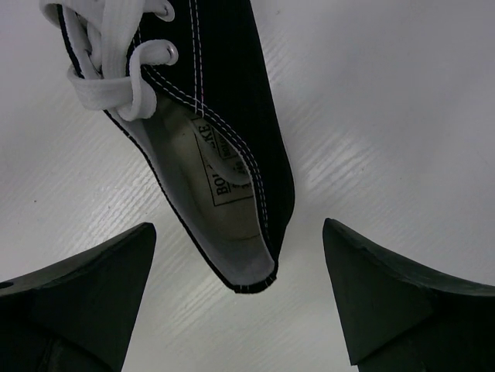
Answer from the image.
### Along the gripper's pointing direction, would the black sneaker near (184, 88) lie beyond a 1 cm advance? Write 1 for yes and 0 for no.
1

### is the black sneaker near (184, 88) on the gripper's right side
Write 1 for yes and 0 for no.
0

